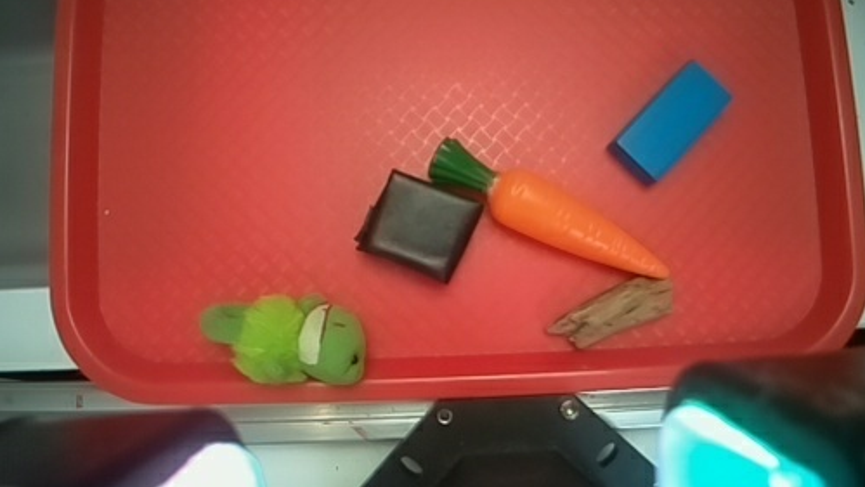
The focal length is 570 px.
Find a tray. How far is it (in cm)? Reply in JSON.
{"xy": [286, 32], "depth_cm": 29.2}
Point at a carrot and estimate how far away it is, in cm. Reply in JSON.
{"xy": [571, 220], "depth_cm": 27.1}
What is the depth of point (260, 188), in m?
0.287
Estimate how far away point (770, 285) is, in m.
0.289
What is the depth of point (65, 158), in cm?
27.3
